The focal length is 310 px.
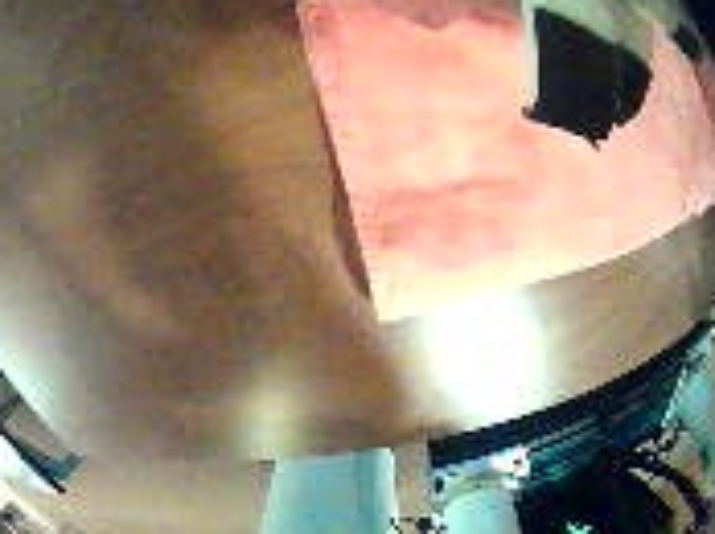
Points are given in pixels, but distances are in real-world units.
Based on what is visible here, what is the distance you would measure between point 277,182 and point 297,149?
2.0cm

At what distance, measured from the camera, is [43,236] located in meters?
0.15

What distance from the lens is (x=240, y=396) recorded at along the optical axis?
21.4 centimetres

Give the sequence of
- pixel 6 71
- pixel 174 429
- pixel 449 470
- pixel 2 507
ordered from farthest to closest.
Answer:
1. pixel 2 507
2. pixel 449 470
3. pixel 174 429
4. pixel 6 71

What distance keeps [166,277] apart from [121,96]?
11.7cm

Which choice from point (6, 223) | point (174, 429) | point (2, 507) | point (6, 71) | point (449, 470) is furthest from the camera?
point (2, 507)

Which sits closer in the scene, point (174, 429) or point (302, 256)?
point (302, 256)

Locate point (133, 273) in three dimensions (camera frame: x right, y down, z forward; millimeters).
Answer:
(-146, 1, 167)

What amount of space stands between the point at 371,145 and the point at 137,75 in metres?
0.13

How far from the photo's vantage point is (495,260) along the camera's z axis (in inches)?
6.38

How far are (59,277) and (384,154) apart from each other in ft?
0.79

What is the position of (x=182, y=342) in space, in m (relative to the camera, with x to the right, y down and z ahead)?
(-0.122, 0.055, 0.192)

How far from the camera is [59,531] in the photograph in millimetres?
2260

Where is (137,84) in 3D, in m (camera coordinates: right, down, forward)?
(-0.108, -0.108, 0.127)

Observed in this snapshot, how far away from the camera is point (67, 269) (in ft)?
0.52

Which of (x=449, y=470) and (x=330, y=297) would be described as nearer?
(x=330, y=297)

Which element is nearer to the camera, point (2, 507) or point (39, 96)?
point (39, 96)

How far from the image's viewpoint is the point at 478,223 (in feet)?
0.52

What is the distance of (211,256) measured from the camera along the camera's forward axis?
0.559 feet

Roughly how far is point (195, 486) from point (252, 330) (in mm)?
2113

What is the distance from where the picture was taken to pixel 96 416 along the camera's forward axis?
0.22 m

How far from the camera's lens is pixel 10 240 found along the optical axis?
0.461 ft

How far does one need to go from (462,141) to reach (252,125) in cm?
10.3
